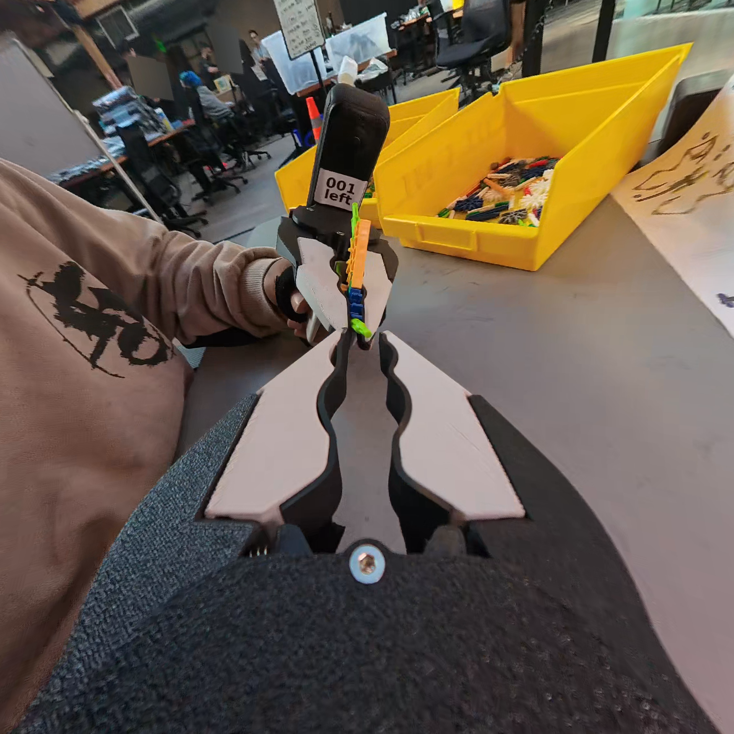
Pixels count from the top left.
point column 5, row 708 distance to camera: 18.4 cm
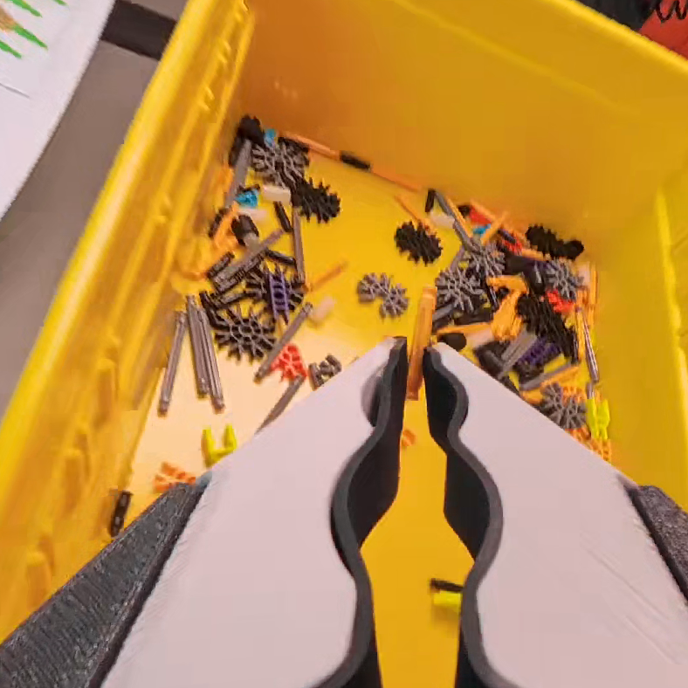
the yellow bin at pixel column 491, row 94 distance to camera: 30.5 cm
